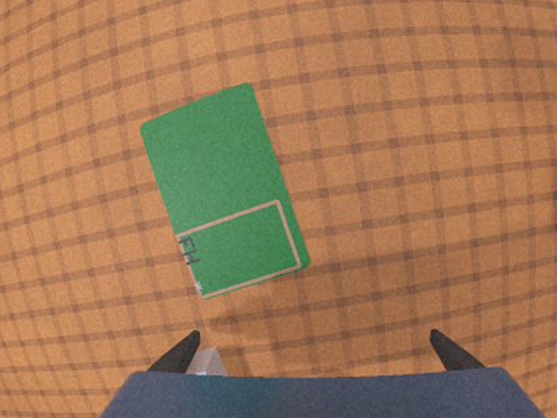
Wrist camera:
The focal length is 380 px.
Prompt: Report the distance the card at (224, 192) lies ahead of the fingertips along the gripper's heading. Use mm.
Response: 12 mm

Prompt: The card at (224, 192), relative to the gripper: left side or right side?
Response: left

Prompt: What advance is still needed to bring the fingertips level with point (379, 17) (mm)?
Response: 17 mm

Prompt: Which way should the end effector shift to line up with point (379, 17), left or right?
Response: right

